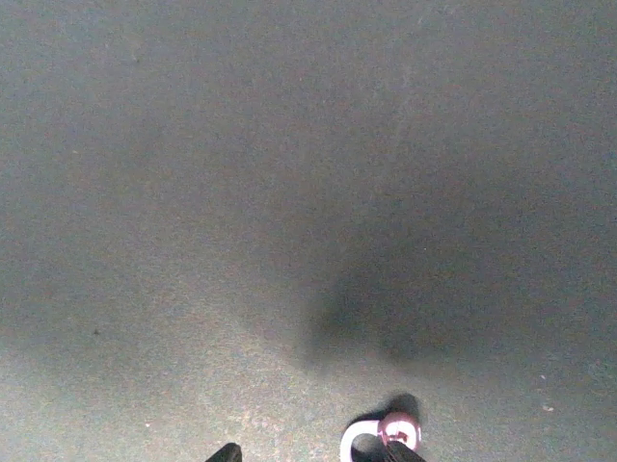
depth check: the point at 63,124 beyond the point at 549,443?
yes
Along the viewing direction, how far away is the point at 90,255?
Somewhere near 15.6 cm.
the depth at the point at 330,101?
I'd say 14.5 cm.
What's the length of the vector from the point at 549,443 to the point at 90,255?
That's roughly 17.1 cm.
distance camera the point at 561,36
That's 13.6 cm.
How far off is the point at 329,424 from whoever took this picture?
14.2 cm, roughly.
